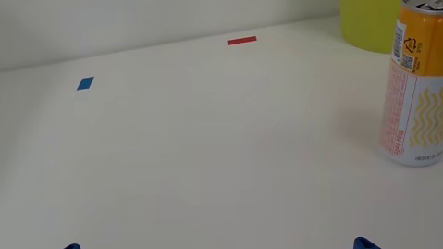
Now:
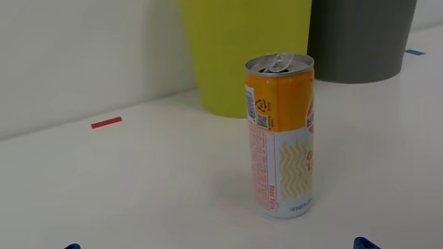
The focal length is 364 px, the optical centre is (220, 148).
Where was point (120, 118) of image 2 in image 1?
[255, 38]
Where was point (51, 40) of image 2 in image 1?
out of view
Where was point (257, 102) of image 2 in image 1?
[406, 40]
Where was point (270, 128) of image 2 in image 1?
[414, 70]
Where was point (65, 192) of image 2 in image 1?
[199, 102]
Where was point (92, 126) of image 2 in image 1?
[227, 42]
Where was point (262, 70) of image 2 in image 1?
[420, 5]
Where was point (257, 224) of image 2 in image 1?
[376, 165]
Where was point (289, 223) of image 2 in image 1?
[410, 171]
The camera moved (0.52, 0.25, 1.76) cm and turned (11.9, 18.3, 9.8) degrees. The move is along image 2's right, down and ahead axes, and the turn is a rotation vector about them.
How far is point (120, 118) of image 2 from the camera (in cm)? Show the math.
Match in image 1: (255, 38)
Lens distortion: small
Corrected for the turn = (255, 38) rotated by (-11.9, -18.3, -9.8) degrees = (126, 121)
Disparity in x = 126 - 120 = 6 px, too small to triangulate
Depth ≈ 56.6 cm
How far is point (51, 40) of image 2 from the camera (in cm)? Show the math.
Match in image 1: out of view, so can't triangulate
Depth ≈ 51.5 cm
